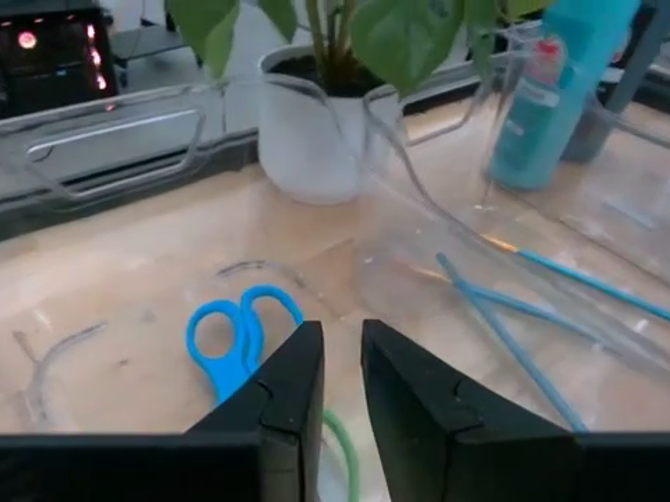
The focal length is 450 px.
1. Depth estimate for pixel column 303, row 212, please.
31.3cm.
2. Depth estimate for pixel column 197, row 181, please.
32.7cm.
3. Depth estimate for pixel column 642, row 244, please.
33.2cm.
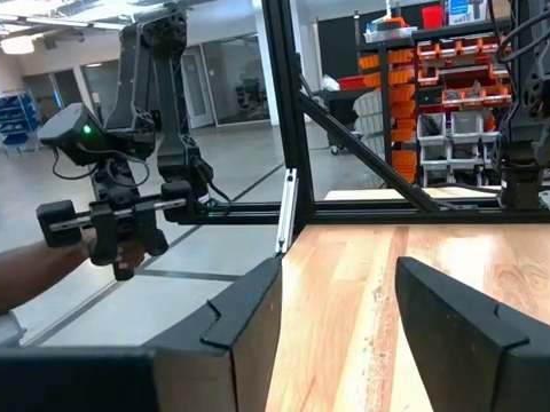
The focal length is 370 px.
4. Depth estimate for pixel column 157, row 28, please.
61.9cm.
5. Depth estimate for pixel column 444, row 24, please.
191.8cm.
6. Depth estimate for pixel column 368, row 124, please.
264.9cm.
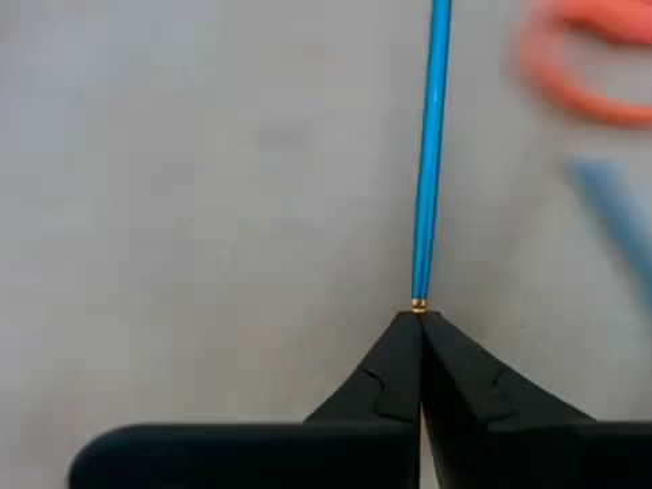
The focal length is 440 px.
7. Depth estimate for pixel column 304, row 288, please.
11.9cm.
8. Depth estimate for pixel column 466, row 314, please.
11.2cm.
9. Depth estimate for pixel column 228, row 197, please.
12.3cm.
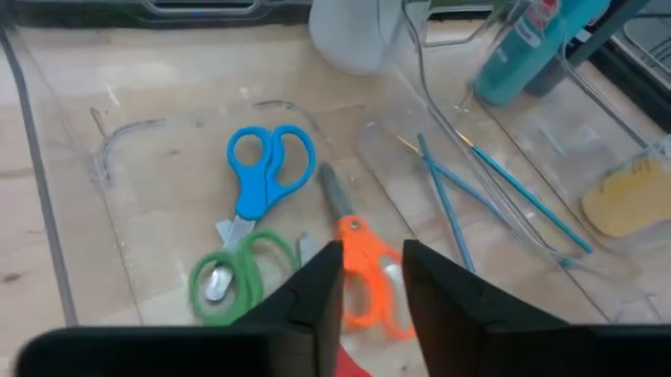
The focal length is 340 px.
10. Depth estimate for pixel column 604, row 50, please.
51.8cm.
11. Depth estimate for pixel column 642, row 126, please.
45.6cm.
12. Depth estimate for pixel column 185, row 108, please.
23.4cm.
